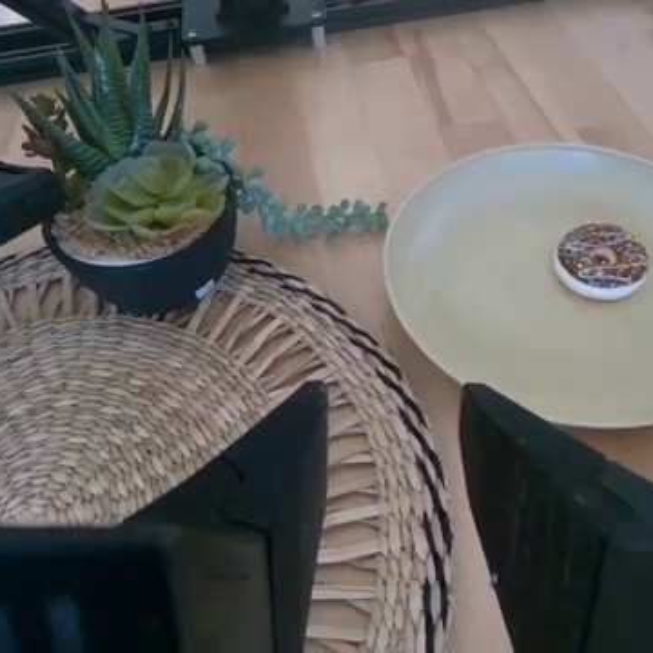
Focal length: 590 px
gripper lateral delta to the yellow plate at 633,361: right: 13.6cm
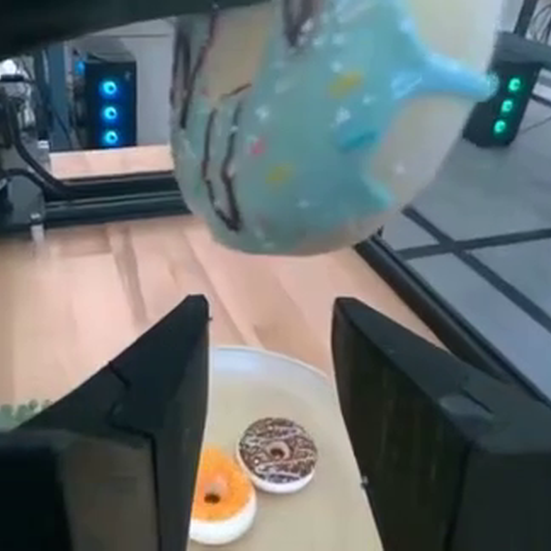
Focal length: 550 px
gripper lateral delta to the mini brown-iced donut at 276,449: right: 2.6cm
